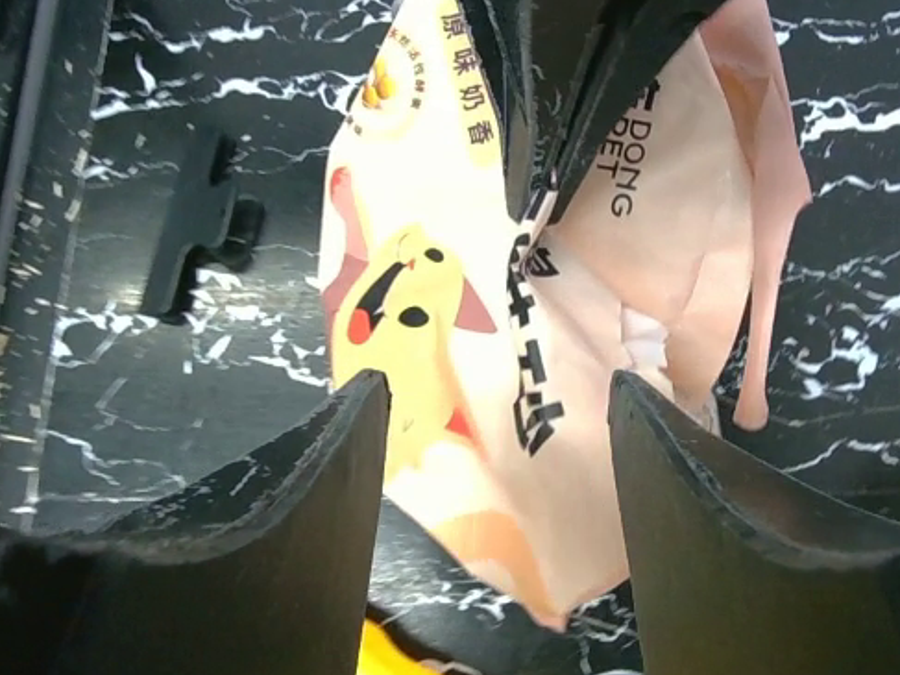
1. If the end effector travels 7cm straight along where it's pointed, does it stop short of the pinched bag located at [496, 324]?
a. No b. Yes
a
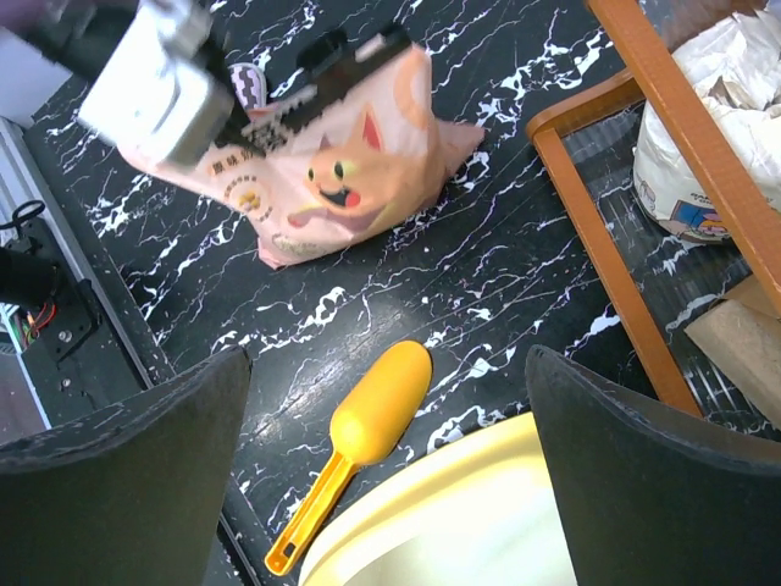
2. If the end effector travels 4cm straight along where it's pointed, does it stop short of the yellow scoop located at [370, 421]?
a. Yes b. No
a
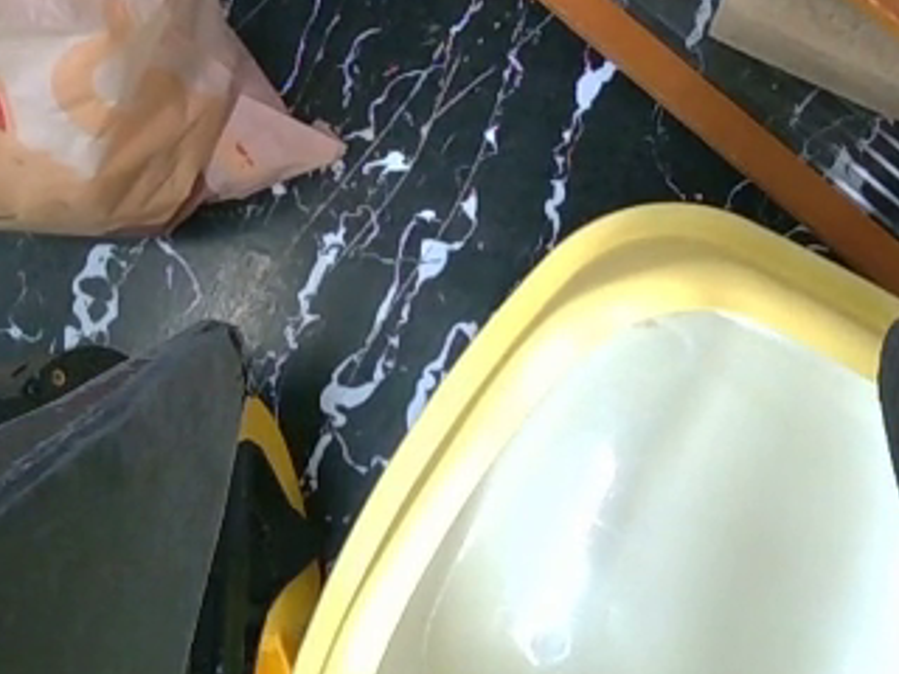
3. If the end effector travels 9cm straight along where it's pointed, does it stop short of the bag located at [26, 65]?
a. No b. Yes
b
